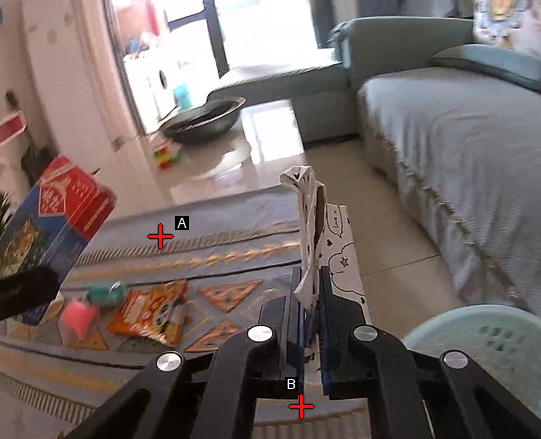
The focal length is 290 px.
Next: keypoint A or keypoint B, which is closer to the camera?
keypoint B
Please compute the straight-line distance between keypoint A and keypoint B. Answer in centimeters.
35.0
